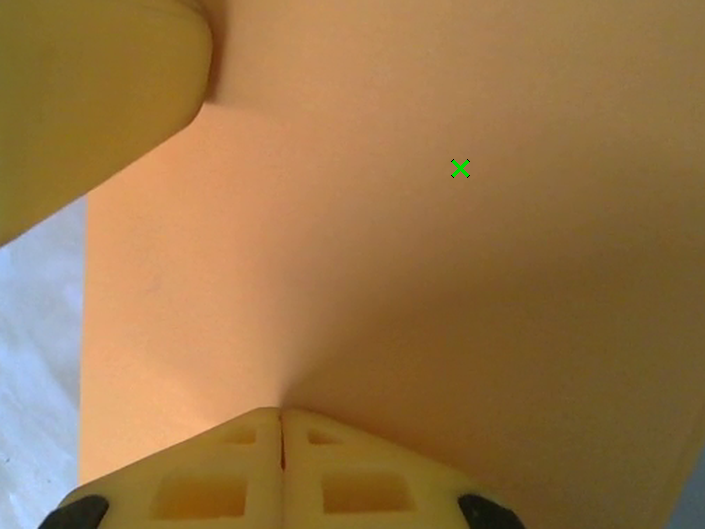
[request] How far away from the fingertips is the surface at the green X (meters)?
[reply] 0.055 m.
